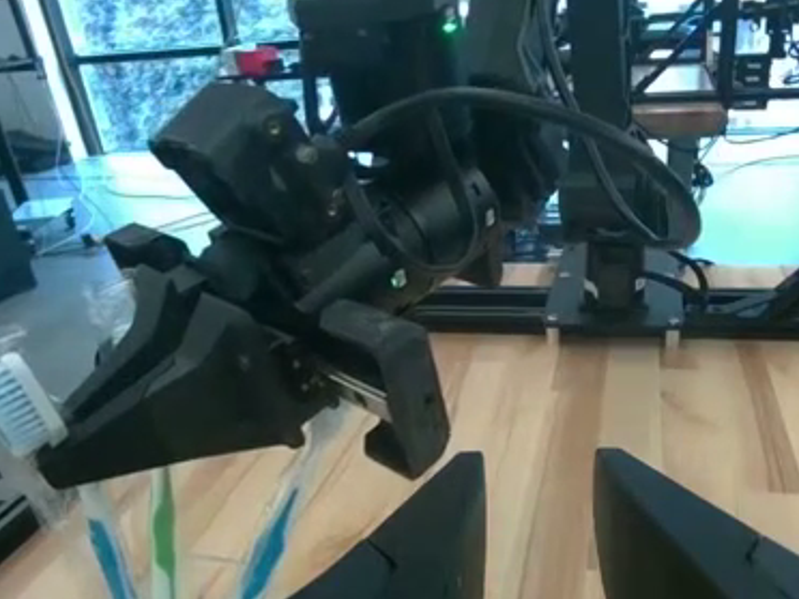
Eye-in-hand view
Is the plastic-wrapped toothbrush near 278,529 on the right-hand or left-hand side of the blue-and-white toothbrush near 31,404 in this picture? Right.
What vertical direction in the picture is the blue-and-white toothbrush near 31,404 from the plastic-wrapped toothbrush near 278,529, up or down? Up.
